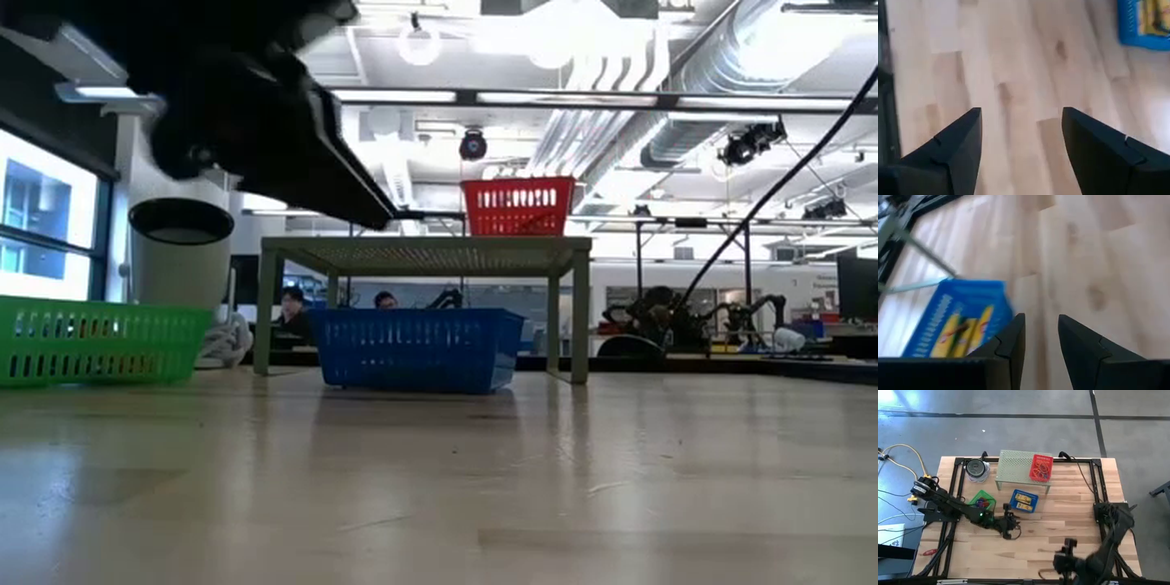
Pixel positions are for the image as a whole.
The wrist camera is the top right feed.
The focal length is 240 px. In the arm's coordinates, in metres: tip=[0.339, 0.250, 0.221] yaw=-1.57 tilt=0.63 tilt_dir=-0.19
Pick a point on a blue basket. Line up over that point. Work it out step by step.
Blue basket: at (1157, 3)
Where the gripper would land: (989, 130)
Offset right in the image ~ 0.281 m
Offset up in the image ~ 0.213 m
Image right, in the arm's axes = (cos(yaw), sin(yaw)) = (cos(-1.57), sin(-1.57)) = (0.001, -1.000)
Image up, in the arm's axes = (-sin(yaw), cos(yaw)) = (1.000, 0.001)
Move = offset right * image right + offset up * image up = 0.281 * (0.001, -1.000) + 0.213 * (1.000, 0.001) = (0.213, -0.281) m
New position = tip + move = (0.339, 0.250) + (0.213, -0.281) = (0.552, -0.031) m
Length of the move = sqrt(0.213**2 + (-0.281)**2) = 0.353 m
Lined up before the move (within 0.02 m)? 0.353 >= 0.02, so no
